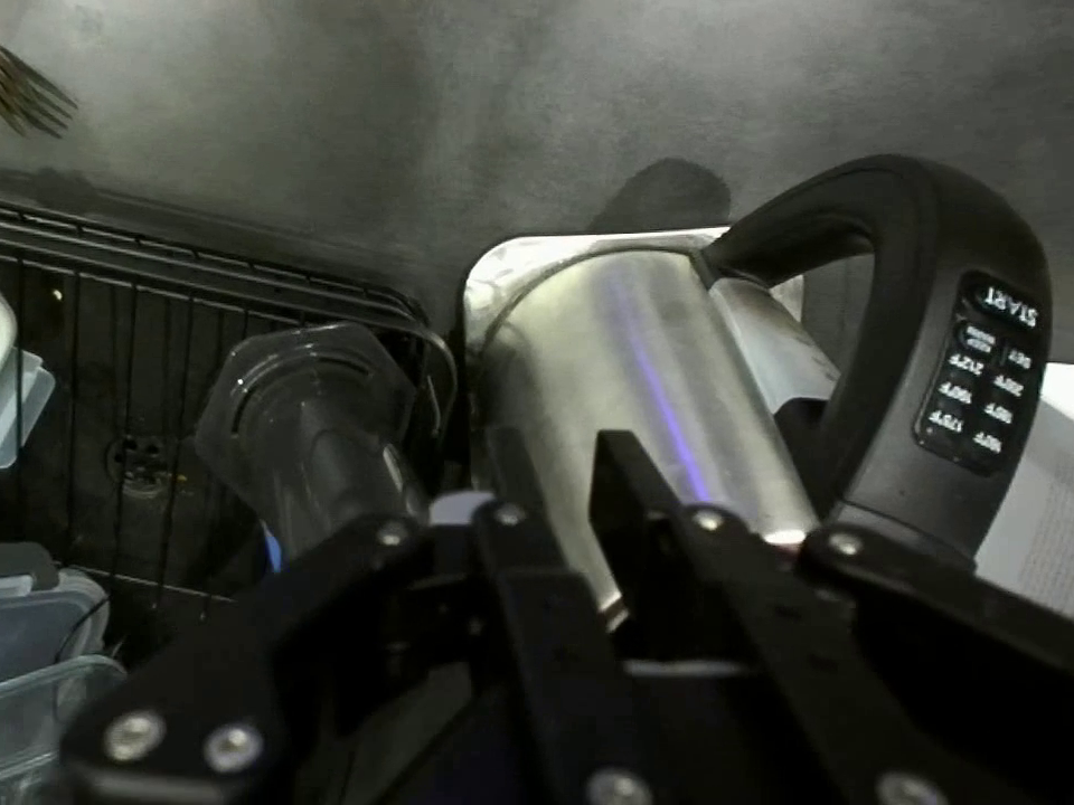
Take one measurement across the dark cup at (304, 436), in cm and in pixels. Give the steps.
True span ≈ 9.8 cm
Opposite edges: (211, 471), (413, 396)
Apparent span = √((413 − 211)² + (471 − 396)²) = 215 px
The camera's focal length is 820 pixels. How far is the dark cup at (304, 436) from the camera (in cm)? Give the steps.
Distance = focal length × true span / apparent span = 820 × 9.8 / 215 = 37.4 cm
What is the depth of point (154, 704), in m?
0.084
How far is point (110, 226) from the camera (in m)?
0.399
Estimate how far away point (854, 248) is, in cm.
28.9
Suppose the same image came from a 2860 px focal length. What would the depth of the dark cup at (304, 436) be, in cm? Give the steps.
Distance = focal length × true span / apparent span = 2860 × 9.8 / 215 = 130.4 cm
